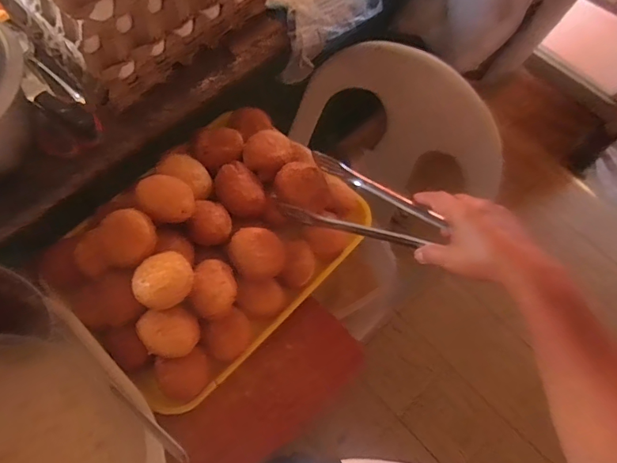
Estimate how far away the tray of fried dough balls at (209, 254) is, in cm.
60.4
